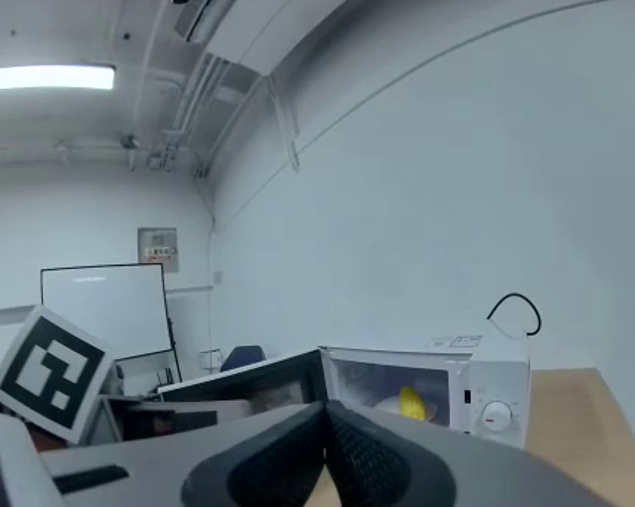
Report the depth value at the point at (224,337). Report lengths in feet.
about 7.5 ft
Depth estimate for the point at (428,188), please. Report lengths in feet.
about 2.7 ft
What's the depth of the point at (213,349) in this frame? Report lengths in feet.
about 7.2 ft
